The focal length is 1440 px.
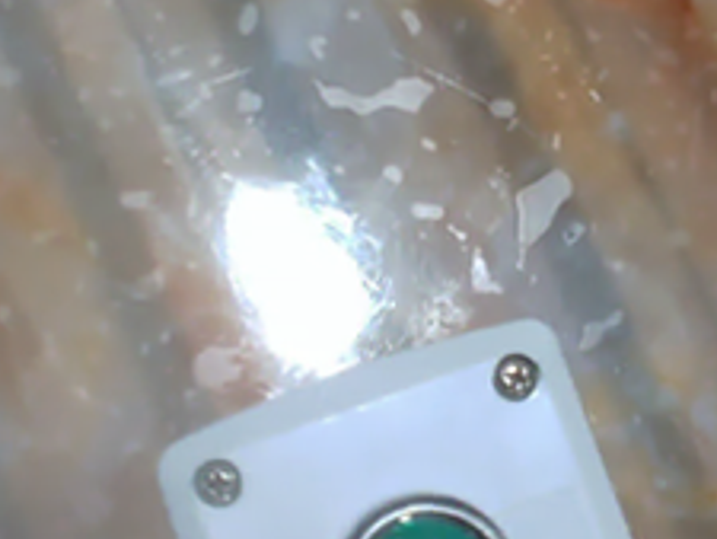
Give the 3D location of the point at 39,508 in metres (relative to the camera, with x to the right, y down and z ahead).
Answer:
(-0.067, 0.050, 0.306)

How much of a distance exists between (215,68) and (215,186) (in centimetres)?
2.7

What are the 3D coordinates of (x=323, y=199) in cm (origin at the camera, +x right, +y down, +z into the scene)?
(-0.8, -1.5, 31.6)

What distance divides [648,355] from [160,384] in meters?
0.105

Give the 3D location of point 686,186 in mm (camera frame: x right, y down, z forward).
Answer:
(73, -18, 317)

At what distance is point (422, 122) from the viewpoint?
31.9cm

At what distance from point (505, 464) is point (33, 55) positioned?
15.1 centimetres

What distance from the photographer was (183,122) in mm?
318

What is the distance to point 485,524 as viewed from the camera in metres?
0.231

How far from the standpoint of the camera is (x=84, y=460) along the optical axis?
0.307 metres

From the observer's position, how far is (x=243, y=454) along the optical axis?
0.765 ft

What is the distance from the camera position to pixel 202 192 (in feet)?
1.036

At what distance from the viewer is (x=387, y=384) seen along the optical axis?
236 mm

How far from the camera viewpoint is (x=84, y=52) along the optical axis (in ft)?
1.050

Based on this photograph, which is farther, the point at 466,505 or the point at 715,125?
the point at 715,125

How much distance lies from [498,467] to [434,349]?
0.072 ft

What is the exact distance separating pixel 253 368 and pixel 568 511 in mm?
98

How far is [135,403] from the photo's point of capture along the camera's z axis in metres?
0.309

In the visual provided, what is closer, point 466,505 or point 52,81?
point 466,505

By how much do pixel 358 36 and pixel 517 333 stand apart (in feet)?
0.351
